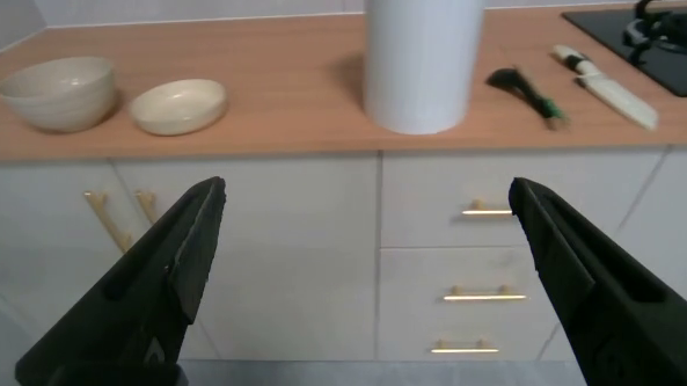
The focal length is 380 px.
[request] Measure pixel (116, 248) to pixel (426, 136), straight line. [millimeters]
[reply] 540 mm
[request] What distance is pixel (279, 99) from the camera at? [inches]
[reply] 21.2 in
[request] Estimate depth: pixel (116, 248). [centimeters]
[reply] 63.7 cm
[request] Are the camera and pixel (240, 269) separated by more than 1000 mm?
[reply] no
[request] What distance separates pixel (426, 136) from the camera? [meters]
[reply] 0.453 m
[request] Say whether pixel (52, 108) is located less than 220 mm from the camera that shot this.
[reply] no
